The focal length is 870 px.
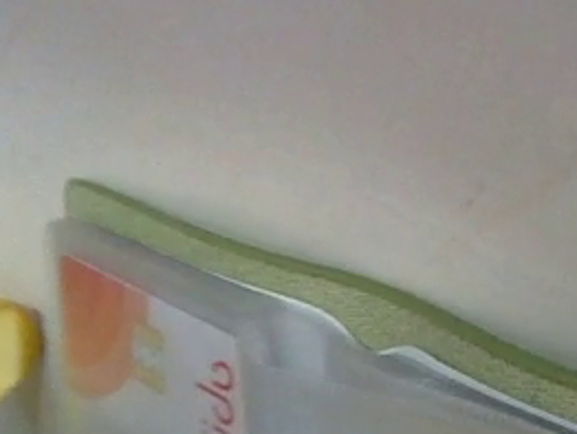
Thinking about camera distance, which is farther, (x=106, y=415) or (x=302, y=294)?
(x=106, y=415)

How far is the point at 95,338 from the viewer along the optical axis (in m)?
0.156

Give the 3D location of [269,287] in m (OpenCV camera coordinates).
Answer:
(-0.002, 0.010, 0.129)

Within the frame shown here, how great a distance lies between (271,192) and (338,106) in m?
0.020

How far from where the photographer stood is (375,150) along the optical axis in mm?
115

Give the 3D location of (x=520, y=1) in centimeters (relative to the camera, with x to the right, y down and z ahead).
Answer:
(2.6, -2.4, 9.5)

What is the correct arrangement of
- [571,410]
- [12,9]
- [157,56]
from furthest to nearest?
[12,9], [157,56], [571,410]

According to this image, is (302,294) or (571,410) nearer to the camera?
(571,410)

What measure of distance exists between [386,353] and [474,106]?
0.034 m

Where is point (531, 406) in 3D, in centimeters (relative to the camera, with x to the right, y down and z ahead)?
(2.8, 2.2, 9.8)

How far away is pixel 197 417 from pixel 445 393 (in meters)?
0.047

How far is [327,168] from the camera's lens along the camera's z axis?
0.122 m

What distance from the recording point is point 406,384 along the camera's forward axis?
0.355ft

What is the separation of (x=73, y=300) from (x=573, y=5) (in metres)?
0.104

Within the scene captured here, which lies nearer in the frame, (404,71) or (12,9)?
(404,71)

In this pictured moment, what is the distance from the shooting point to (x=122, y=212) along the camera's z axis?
0.159 meters

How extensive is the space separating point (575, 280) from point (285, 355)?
0.145 feet

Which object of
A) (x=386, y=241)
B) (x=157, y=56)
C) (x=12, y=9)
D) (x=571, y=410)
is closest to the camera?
(x=571, y=410)

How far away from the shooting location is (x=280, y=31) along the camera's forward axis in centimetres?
12.4

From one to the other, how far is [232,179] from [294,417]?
3.9 centimetres

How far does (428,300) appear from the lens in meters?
0.112

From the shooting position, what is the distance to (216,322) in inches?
5.05

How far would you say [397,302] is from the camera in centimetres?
11.3
